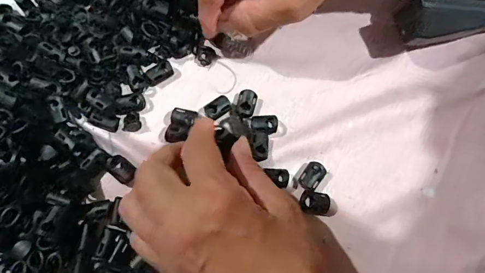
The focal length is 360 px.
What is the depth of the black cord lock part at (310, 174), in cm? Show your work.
Edges: (320, 163), (304, 188)
Actual size ≈ 2.2 cm
Size in the image = √((320 - 304)² + (188 - 163)²) = 30 px
Distance from the camera = focal length · actual size / size in the image = 360 · 2.2 / 30 = 26.4 cm
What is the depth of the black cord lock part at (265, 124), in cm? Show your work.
Edges: (250, 124), (278, 124)
Actual size ≈ 2.1 cm
Size in the image = 278 - 250 = 28 px
Distance from the camera = focal length · actual size / size in the image = 360 · 2.1 / 28 = 27.0 cm
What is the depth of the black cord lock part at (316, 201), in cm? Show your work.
Edges: (299, 202), (330, 202)
Actual size ≈ 2.2 cm
Size in the image = 330 - 299 = 31 px
Distance from the camera = focal length · actual size / size in the image = 360 · 2.2 / 31 = 25.5 cm
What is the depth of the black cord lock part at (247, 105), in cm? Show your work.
Edges: (250, 89), (241, 117)
Actual size ≈ 2.2 cm
Size in the image = √((250 - 241)² + (117 - 89)²) = 29 px
Distance from the camera = focal length · actual size / size in the image = 360 · 2.2 / 29 = 27.3 cm
